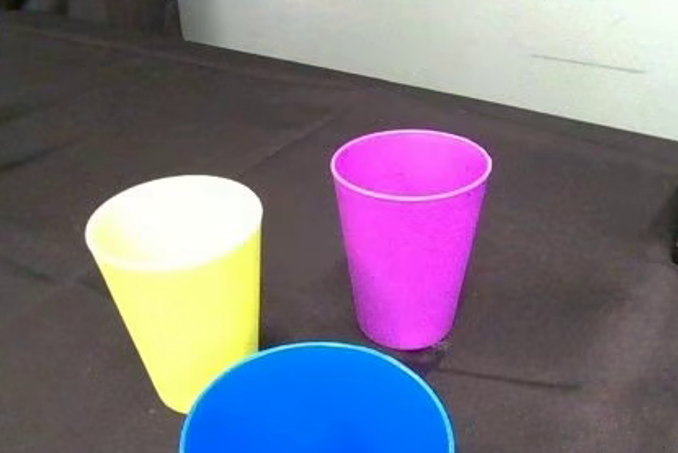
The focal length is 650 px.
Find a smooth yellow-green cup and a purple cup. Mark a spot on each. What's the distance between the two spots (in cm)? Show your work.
Smooth yellow-green cup: pixel (173, 242), depth ~ 26.4 cm
Purple cup: pixel (410, 185), depth ~ 29.4 cm
Offset across the image ~ 10.6 cm
Depth offset = 29.4 - 26.4 = 3.0 cm
Distance = sqrt(offset across the image**2 + depth offset**2) = sqrt(10.6**2 + 3.0**2) = 11.0 cm
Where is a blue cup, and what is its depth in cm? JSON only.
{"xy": [319, 447], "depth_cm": 19.4}
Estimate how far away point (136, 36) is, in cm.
70.5
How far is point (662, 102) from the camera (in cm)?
66.6
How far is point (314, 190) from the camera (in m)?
0.412
